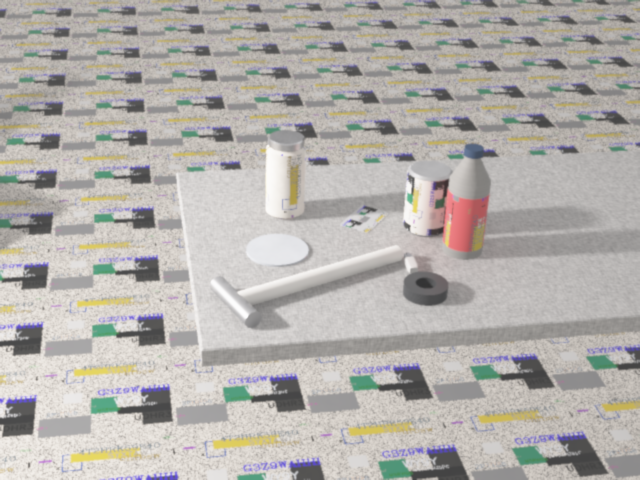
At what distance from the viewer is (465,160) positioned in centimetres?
159.0

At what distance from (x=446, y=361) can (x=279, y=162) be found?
1227mm

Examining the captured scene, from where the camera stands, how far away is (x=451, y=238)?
5.375 ft

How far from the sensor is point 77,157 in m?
3.79

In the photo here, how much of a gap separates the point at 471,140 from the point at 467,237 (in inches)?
97.56

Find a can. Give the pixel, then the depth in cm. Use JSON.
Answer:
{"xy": [426, 198], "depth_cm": 166.9}

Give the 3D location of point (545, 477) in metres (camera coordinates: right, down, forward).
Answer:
(0.522, 0.549, 2.369)

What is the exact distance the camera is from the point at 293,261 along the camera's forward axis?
1.62 metres

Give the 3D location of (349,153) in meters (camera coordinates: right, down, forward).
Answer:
(0.112, -0.329, 3.900)

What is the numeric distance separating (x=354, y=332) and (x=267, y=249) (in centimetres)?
25.9

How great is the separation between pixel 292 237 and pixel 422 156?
89.73 inches

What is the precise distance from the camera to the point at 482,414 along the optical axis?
2.56m

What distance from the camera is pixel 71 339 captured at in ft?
9.13

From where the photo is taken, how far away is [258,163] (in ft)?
12.45

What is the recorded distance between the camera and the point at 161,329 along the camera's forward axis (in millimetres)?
2838

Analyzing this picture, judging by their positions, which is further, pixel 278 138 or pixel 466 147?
pixel 278 138

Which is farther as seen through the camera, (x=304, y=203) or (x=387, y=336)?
(x=304, y=203)

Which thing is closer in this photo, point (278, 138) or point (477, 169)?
point (477, 169)
